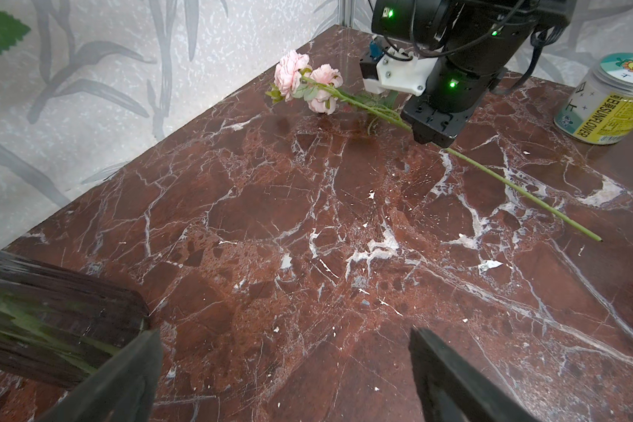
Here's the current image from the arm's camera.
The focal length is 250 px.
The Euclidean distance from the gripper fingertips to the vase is 0.236 meters.
